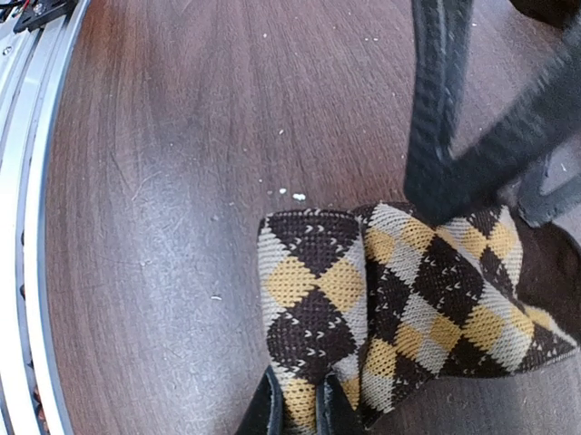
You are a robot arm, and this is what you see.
[request] How far do you reckon the spot at pixel column 389, row 355 is from the spot at pixel column 506, row 406, in cm? Tell me briefly.
[reply] That's roughly 7.3 cm.
[request] please estimate depth for the spot at pixel column 506, row 406
[cm] Tell me briefly.
[reply] Approximately 9.5 cm.
[request] How much distance separates the camera from the spot at pixel column 389, row 355, in cm? Tell me briefly.
[reply] 9.1 cm, roughly.
[request] How far into the scene is the spot at pixel column 235, row 344, counting from the camera, in cm? Tell me briefly.
[reply] Around 10.6 cm.
[request] What depth would a depth sensor at the camera report for the spot at pixel column 212, row 338, in cm? Tell me briefly.
[reply] The depth is 10.6 cm.
[request] Tell me the distance from the viewpoint to the spot at pixel column 217, row 314. [cm] Tell me briefly.
[reply] I'd estimate 10.9 cm.
[request] Give the 3D distance separating the spot at pixel column 235, row 344 and the spot at pixel column 217, row 314. [cm] Tell me briefly.
[reply] Close to 1.3 cm.
[request] What's the distance from my viewpoint to the spot at pixel column 287, row 130, in cm? Tell me briefly.
[reply] 13.5 cm or so.
